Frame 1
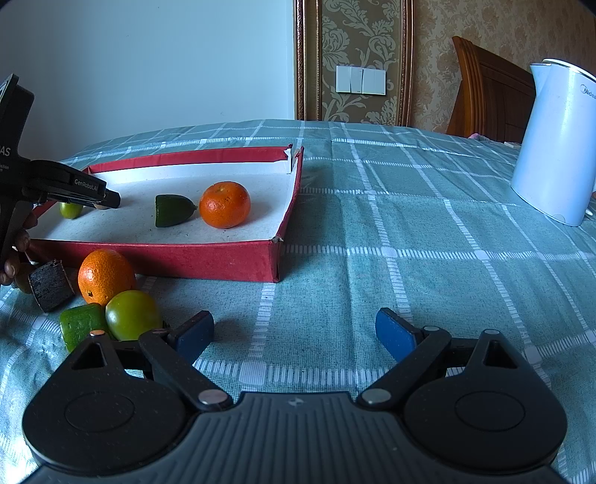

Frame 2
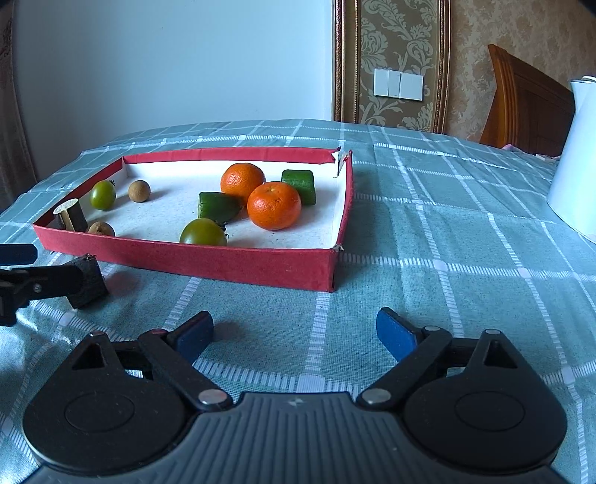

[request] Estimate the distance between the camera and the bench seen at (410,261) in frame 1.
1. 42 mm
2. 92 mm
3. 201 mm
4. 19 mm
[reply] 3
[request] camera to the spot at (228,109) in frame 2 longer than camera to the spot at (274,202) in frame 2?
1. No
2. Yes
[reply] 2
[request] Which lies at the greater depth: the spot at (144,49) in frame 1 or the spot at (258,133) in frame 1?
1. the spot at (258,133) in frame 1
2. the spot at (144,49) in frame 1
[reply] 2
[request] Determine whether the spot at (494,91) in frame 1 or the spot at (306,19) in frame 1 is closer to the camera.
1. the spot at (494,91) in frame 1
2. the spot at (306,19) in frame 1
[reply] 2
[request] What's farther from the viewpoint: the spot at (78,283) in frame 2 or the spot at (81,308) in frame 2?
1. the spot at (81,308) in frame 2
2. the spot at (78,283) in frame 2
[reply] 1
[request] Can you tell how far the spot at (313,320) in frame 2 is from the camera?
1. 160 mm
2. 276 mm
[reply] 1
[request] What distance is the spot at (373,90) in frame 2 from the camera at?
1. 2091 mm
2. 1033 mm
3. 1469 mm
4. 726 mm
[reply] 4
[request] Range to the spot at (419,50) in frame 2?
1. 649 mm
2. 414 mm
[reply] 1
